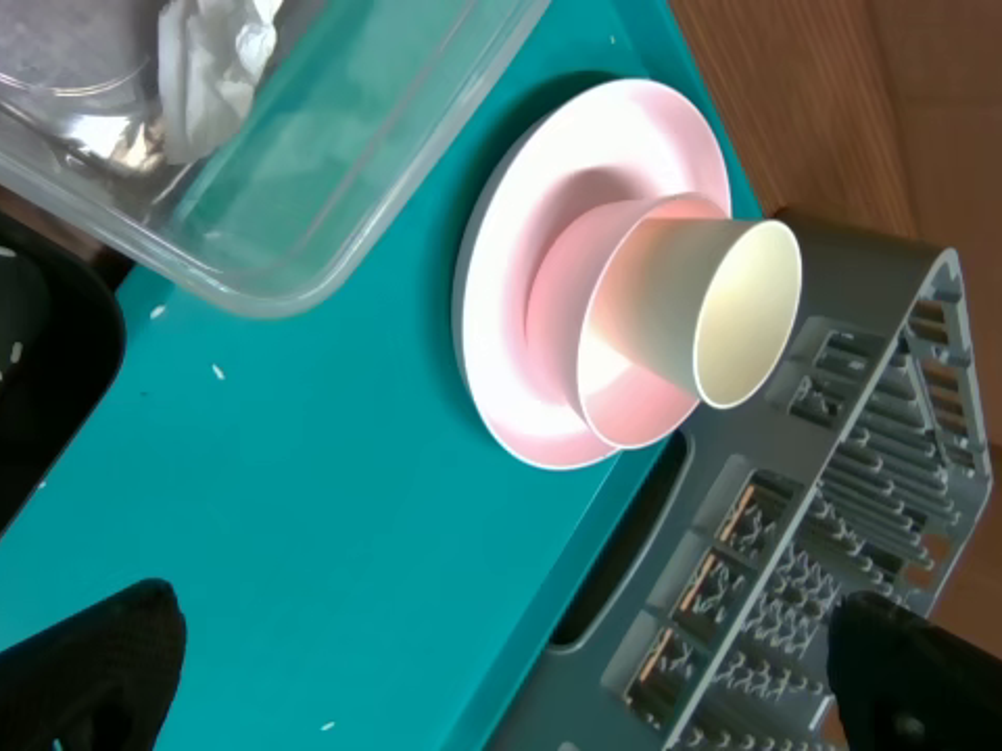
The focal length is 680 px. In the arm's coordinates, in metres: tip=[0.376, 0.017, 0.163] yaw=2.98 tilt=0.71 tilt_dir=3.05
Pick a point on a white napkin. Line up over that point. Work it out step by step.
White napkin: at (218, 32)
Going straight down, the gripper lands at: (154, 315)
Offset right in the image ≈ 0.019 m
Offset up in the image ≈ 0.080 m
Image right, in the arm's axes = (cos(yaw), sin(yaw)) = (cos(2.98), sin(2.98)) = (-0.987, 0.161)
Image up, in the arm's axes = (-sin(yaw), cos(yaw)) = (-0.161, -0.987)
Move = offset right · image right + offset up · image up = 0.019 · (-0.987, 0.161) + 0.080 · (-0.161, -0.987) = (-0.032, -0.076) m
New position = tip + move = (0.376, 0.017) + (-0.032, -0.076) = (0.344, -0.059) m
Length of the move = √((-0.032)² + (-0.076)²) = 0.082 m
Lined up already (within 0.02 m)? 0.082 ≥ 0.02, so no
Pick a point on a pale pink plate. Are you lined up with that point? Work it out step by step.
Pale pink plate: at (625, 147)
Going straight down, the gripper lands at: (154, 315)
Offset right in the image ≈ 0.205 m
Offset up in the image ≈ 0.042 m
Image right, in the arm's axes = (cos(yaw), sin(yaw)) = (cos(2.98), sin(2.98)) = (-0.987, 0.161)
Image up, in the arm's axes = (-sin(yaw), cos(yaw)) = (-0.161, -0.987)
Move = offset right · image right + offset up · image up = 0.205 · (-0.987, 0.161) + 0.042 · (-0.161, -0.987) = (-0.209, -0.008) m
New position = tip + move = (0.376, 0.017) + (-0.209, -0.008) = (0.167, 0.009) m
Length of the move = √((-0.209)² + (-0.008)²) = 0.209 m
Lined up (within 0.02 m)? 0.209 ≥ 0.02, so no
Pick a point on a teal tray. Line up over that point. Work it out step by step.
Teal tray: at (370, 551)
Going straight down, the gripper lands at: (154, 315)
Offset right in the image ≈ 0.068 m
Offset up in the image ≈ -0.127 m
Image right, in the arm's axes = (cos(yaw), sin(yaw)) = (cos(2.98), sin(2.98)) = (-0.987, 0.161)
Image up, in the arm's axes = (-sin(yaw), cos(yaw)) = (-0.161, -0.987)
Move = offset right · image right + offset up · image up = 0.068 · (-0.987, 0.161) + (-0.127) · (-0.161, -0.987) = (-0.047, 0.136) m
New position = tip + move = (0.376, 0.017) + (-0.047, 0.136) = (0.329, 0.153) m
Length of the move = √((-0.047)² + 0.136²) = 0.144 m
Lined up already (within 0.02 m)? 0.144 ≥ 0.02, so no
